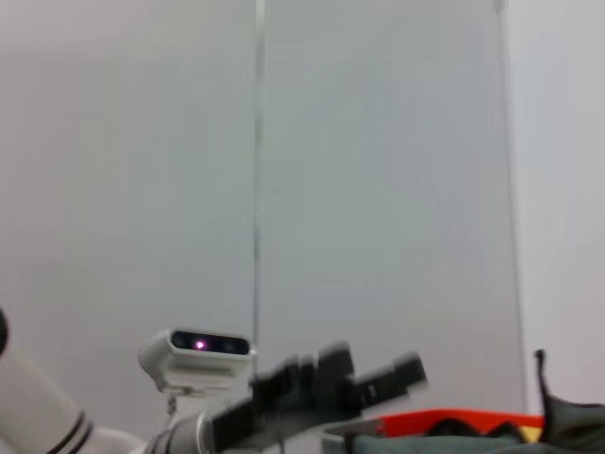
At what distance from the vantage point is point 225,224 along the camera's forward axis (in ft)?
2.487

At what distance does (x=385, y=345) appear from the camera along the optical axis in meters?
0.794

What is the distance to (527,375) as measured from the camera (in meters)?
0.836

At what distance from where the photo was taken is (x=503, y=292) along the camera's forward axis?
2.797 ft

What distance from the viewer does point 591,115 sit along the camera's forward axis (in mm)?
765

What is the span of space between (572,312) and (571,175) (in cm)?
18.6

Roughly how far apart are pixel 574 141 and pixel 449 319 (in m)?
0.298

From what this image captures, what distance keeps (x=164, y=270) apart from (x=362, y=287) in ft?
0.878

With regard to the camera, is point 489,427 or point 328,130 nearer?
point 489,427

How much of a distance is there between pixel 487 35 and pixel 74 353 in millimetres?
748

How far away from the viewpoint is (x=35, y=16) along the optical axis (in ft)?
2.419

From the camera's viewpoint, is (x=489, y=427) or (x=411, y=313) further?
(x=411, y=313)

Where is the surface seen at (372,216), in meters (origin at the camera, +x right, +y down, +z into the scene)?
(0.091, -0.018, 0.813)

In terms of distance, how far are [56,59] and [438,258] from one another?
0.579 m

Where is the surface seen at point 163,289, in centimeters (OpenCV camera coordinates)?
(-18.5, 7.8, 72.8)

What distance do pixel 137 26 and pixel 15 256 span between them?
0.335 m

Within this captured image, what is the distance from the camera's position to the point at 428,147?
850mm

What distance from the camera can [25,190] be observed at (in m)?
0.705

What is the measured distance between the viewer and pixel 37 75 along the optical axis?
727 mm

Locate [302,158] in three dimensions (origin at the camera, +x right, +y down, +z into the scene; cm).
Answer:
(-0.9, -9.8, 79.6)
